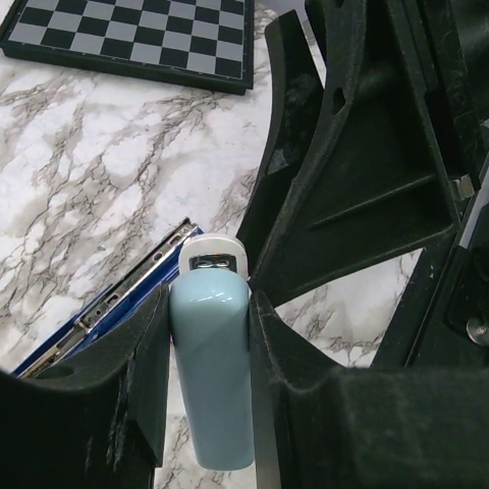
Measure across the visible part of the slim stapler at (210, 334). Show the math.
True span ≈ 10.3 cm
Endpoints: (207, 233), (214, 468)
Span in the image = √((214 − 207)² + (468 − 233)²) = 235 px
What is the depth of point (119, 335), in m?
0.097
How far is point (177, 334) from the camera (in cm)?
13.6
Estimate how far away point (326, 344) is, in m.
0.379
